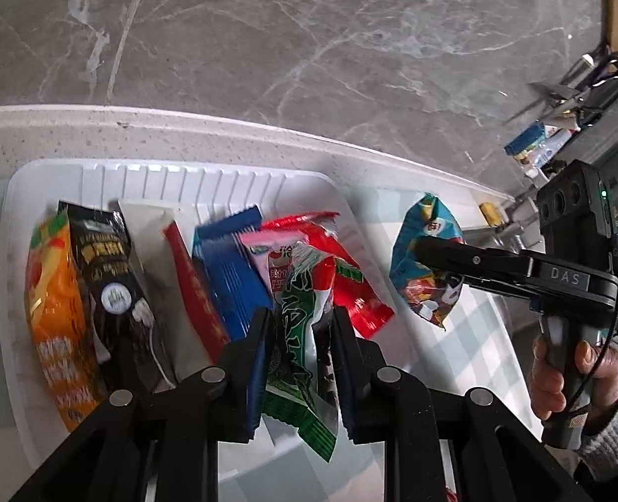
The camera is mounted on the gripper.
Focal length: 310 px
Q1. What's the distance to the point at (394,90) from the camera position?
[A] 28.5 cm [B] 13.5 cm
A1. [A] 28.5 cm

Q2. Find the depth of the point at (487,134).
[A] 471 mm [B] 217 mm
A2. [A] 471 mm

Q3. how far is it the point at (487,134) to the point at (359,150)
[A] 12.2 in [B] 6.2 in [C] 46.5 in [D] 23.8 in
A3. [A] 12.2 in

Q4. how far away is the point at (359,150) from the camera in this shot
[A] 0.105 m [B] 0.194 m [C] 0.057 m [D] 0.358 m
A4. [D] 0.358 m

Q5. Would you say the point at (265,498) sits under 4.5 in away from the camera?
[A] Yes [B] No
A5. [B] No

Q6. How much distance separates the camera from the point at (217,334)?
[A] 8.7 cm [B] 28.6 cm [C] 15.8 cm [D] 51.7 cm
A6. [C] 15.8 cm

